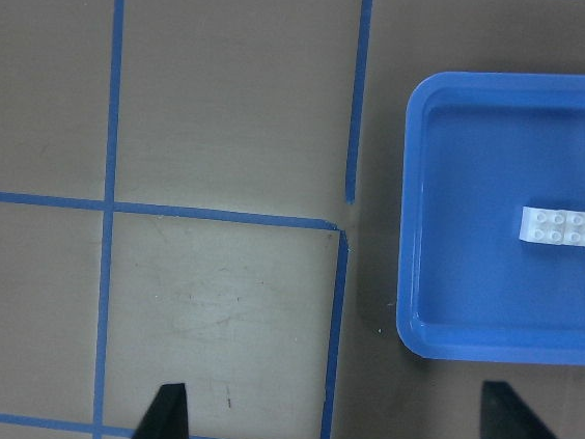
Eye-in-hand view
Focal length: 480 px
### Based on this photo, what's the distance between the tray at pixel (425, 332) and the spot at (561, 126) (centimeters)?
23.6 centimeters

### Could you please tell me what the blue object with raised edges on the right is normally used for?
It is normally used for holding or carrying small items.

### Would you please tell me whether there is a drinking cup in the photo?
No, there isn't one.

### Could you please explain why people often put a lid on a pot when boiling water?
A lid keeps the heat in, so the water boils sooner.

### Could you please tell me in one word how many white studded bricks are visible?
One

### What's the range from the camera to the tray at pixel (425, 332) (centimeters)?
46.8 centimeters

